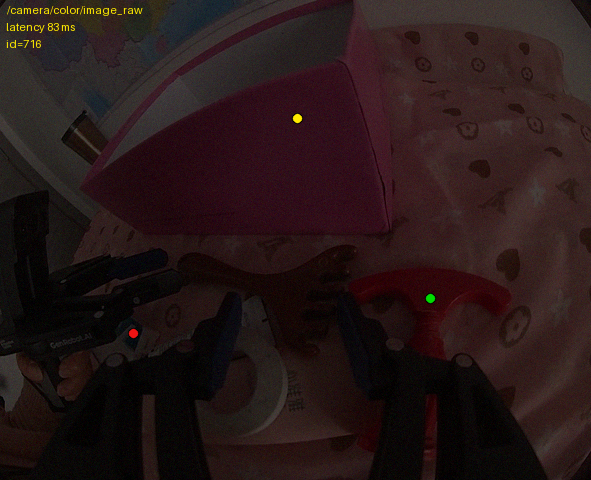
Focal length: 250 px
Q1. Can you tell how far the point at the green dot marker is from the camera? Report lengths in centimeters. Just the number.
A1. 9.9

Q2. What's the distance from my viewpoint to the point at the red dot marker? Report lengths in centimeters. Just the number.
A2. 15.9

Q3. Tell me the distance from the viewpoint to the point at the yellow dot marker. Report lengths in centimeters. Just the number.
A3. 8.1

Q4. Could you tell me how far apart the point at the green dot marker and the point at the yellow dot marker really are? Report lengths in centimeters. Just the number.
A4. 9.5

